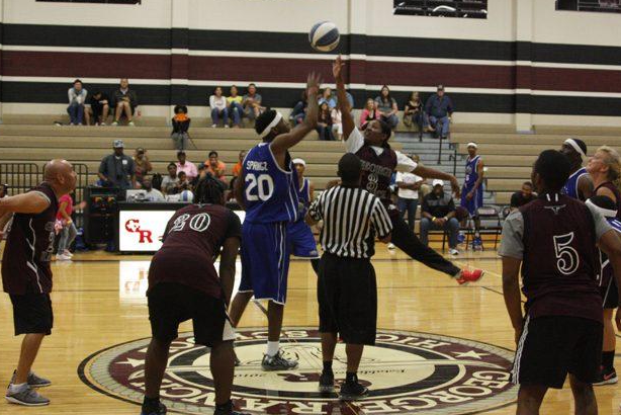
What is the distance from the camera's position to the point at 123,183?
16.9 meters

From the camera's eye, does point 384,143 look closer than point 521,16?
Yes

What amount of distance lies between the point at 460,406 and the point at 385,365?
120cm

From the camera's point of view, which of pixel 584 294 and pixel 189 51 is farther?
pixel 189 51

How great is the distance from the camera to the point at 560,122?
967 inches

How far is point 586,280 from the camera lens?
4.38 meters

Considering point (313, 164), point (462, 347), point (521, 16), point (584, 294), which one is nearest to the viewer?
point (584, 294)

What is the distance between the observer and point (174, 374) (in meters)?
6.79

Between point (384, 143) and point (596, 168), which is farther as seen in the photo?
point (384, 143)

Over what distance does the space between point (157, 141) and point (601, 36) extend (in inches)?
521

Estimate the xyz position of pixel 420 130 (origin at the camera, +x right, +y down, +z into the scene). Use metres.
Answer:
(2.87, -2.02, 22.37)

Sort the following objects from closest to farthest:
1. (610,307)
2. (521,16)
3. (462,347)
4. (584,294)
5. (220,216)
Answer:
(584,294) < (220,216) < (610,307) < (462,347) < (521,16)

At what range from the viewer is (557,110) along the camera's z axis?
2456 centimetres

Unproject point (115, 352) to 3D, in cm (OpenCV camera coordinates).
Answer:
(-170, 127, 754)

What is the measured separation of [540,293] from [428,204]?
12306 millimetres

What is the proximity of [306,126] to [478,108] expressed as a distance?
1891cm

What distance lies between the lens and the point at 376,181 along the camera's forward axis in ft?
23.0

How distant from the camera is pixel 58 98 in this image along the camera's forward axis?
2231 centimetres

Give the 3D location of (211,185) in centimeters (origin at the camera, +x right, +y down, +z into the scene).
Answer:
(-65, -14, 564)

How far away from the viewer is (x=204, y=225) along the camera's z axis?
5448 millimetres

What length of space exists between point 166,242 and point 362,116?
1729 centimetres

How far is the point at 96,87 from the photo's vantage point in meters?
22.5

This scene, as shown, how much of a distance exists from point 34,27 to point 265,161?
1740 centimetres
